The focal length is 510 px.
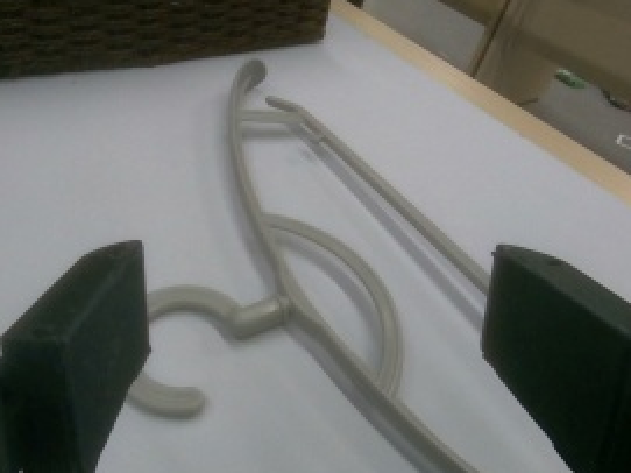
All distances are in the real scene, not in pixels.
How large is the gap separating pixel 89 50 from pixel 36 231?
0.178 meters

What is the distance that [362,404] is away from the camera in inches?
8.75

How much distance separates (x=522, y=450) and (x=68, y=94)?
349mm

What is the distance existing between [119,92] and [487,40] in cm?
163.2

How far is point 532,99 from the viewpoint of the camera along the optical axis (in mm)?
2164

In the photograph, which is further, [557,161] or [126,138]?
[557,161]

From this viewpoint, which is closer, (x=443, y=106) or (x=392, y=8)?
(x=443, y=106)

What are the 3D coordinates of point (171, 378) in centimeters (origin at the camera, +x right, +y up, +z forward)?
(-6.1, -6.0, 20.9)

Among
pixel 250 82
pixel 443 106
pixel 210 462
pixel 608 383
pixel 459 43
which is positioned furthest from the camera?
pixel 459 43

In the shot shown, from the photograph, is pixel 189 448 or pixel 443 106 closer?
pixel 189 448

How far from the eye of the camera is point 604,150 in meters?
1.999

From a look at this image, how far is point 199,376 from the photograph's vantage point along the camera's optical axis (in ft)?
0.699

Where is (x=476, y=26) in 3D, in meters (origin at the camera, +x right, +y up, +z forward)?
(0.730, 0.963, 2.394)

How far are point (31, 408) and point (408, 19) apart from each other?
8.935ft

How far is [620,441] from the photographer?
75mm

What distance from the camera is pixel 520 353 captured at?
9.4 cm

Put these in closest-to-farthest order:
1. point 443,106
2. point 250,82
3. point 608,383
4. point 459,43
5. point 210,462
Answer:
1. point 608,383
2. point 210,462
3. point 250,82
4. point 443,106
5. point 459,43

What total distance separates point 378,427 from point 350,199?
0.153m

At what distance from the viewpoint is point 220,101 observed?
1.252ft

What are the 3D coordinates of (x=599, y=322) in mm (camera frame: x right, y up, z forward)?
(41, -13, 77)

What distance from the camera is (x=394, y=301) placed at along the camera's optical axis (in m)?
0.271

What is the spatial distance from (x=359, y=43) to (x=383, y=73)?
2.55 inches

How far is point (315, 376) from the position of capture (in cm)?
22.7
